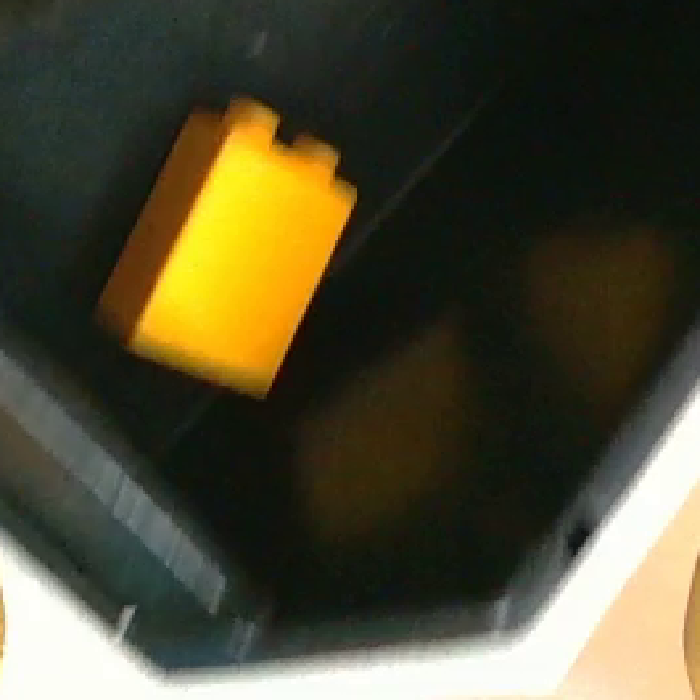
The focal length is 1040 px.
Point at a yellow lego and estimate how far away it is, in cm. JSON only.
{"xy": [225, 262], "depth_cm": 17.7}
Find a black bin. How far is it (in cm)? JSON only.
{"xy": [595, 133], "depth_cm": 20.6}
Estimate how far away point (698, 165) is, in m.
0.188
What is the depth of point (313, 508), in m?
0.174
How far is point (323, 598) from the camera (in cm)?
16.2
